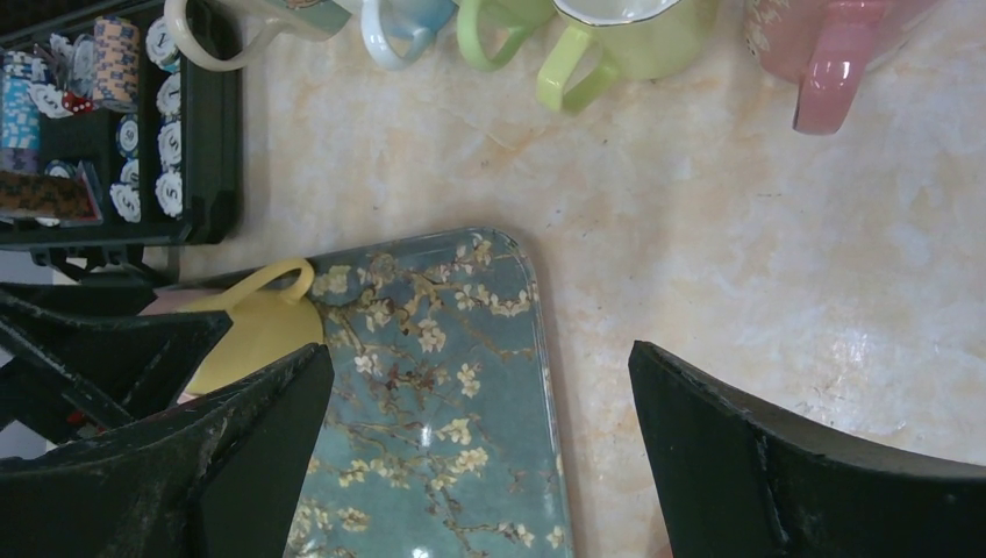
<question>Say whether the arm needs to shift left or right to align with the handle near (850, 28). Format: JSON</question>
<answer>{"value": "right"}</answer>
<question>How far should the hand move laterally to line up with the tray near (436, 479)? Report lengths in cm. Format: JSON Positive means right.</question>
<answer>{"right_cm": -3.9}</answer>
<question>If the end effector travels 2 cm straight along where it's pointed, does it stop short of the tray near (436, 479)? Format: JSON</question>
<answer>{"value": true}</answer>
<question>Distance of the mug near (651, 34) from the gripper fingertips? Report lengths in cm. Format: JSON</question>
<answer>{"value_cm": 17.6}</answer>
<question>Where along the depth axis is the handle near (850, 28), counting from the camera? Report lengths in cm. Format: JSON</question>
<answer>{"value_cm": 18.5}</answer>
